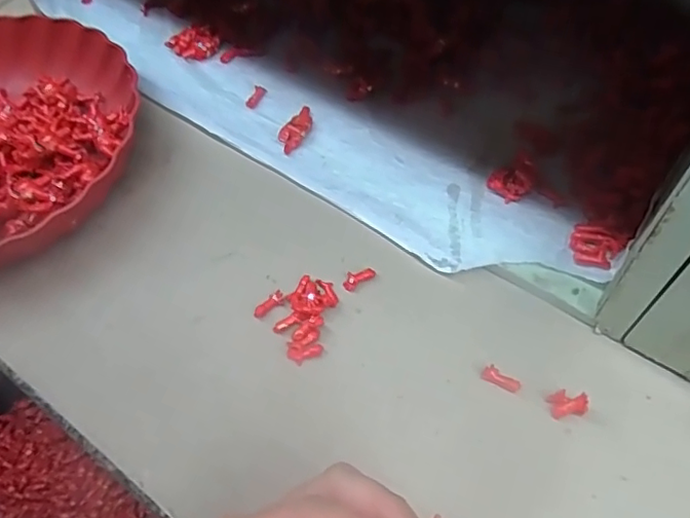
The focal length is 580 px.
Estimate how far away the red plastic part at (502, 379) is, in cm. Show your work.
Edges: (483, 369), (520, 388)
Physical size ≈ 2.6 cm
Size in pixels = √((520 − 483)² + (388 − 369)²) = 42 px
Distance = focal length × physical size ÷ size in pixels = 580 × 2.6 ÷ 42 = 35.9 cm
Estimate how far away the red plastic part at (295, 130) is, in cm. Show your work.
Edges: (278, 141), (310, 110)
Physical size ≈ 3.5 cm
Size in pixels = √((310 − 278)² + (141 − 110)²) = 45 px
Distance = focal length × physical size ÷ size in pixels = 580 × 3.5 ÷ 45 = 45.1 cm
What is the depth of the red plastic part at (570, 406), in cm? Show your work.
Edges: (546, 401), (589, 401)
Physical size ≈ 2.5 cm
Size in pixels = 589 − 546 = 43 px
Distance = focal length × physical size ÷ size in pixels = 580 × 2.5 ÷ 43 = 33.7 cm
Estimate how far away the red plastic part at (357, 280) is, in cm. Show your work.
Edges: (343, 288), (373, 269)
Physical size ≈ 2.4 cm
Size in pixels = √((373 − 343)² + (288 − 269)²) = 36 px
Distance = focal length × physical size ÷ size in pixels = 580 × 2.4 ÷ 36 = 38.7 cm
